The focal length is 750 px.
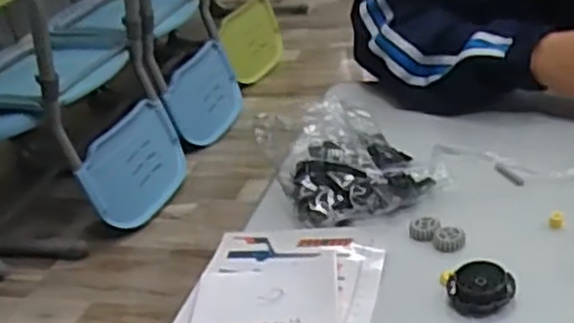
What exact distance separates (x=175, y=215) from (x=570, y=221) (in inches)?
50.14

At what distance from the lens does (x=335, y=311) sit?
539 millimetres

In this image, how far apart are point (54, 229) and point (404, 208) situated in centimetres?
133.0

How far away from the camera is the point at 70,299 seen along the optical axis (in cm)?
153.3

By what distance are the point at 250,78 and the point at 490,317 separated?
1.742m

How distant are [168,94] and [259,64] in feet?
1.409

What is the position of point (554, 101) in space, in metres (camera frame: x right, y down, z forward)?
(0.274, -0.061, 0.749)

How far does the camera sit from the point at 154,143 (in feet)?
5.906

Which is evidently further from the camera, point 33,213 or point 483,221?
point 33,213

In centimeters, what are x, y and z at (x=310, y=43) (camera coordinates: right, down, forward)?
(7.7, -37.7, 239.6)

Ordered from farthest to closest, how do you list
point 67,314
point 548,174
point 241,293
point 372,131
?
point 67,314 > point 372,131 > point 548,174 > point 241,293

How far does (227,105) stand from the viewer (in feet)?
6.832

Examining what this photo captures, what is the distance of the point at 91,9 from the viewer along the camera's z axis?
1987mm

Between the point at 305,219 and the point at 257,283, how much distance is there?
0.078m

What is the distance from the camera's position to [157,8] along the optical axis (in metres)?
2.000

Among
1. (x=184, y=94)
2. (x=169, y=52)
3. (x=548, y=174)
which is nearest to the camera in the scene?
(x=548, y=174)

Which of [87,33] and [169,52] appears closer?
[87,33]

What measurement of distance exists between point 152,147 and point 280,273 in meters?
1.253

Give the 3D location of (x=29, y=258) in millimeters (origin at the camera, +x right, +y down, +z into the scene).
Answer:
(-558, 211, 1684)

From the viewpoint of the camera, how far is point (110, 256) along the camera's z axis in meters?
1.662

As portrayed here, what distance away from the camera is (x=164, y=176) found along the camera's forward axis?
1.811m

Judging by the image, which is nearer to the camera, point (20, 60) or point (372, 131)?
point (372, 131)

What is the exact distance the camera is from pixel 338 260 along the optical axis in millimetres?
586
